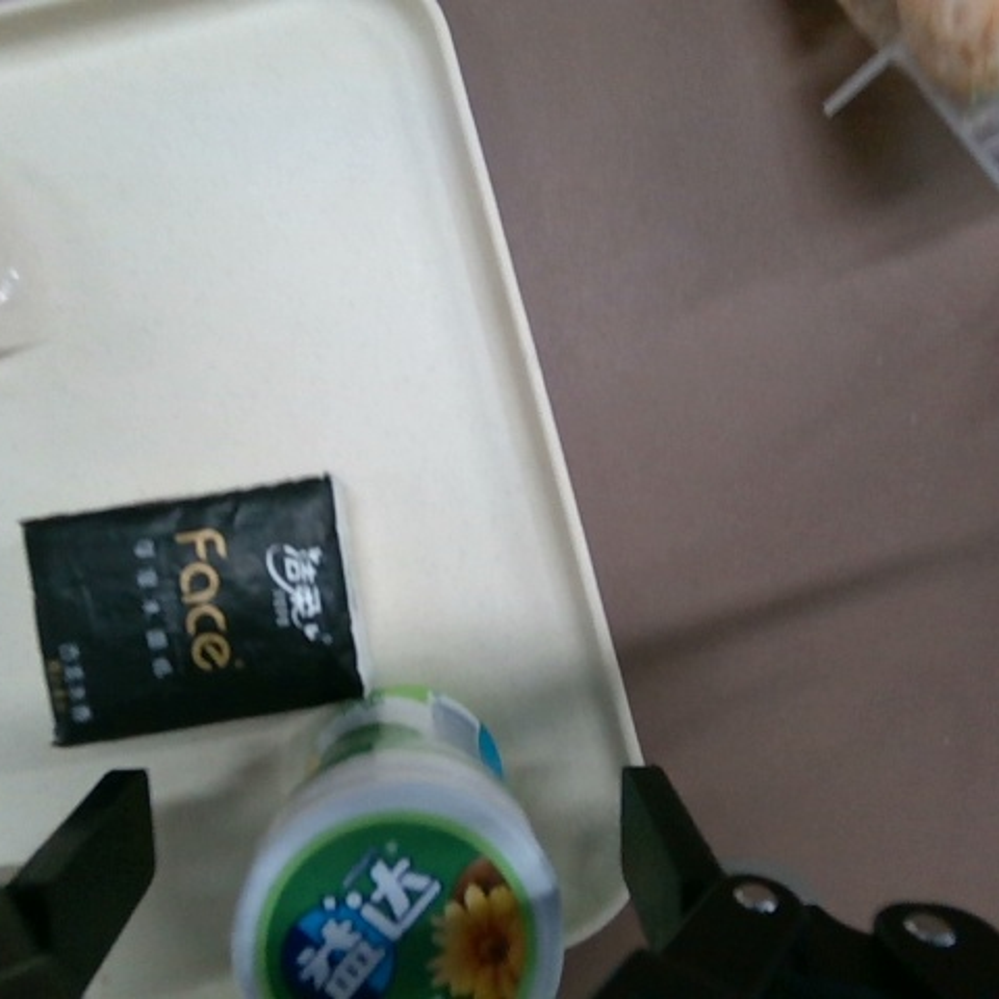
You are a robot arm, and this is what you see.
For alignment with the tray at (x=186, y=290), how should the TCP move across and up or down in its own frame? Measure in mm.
Left by 59 mm, up by 101 mm.
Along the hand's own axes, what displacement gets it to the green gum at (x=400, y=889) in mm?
Right by 3 mm, down by 7 mm, back by 25 mm.
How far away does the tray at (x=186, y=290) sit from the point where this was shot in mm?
Approximately 211 mm.
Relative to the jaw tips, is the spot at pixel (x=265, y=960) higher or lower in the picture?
Lower.
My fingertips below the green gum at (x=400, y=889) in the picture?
No.
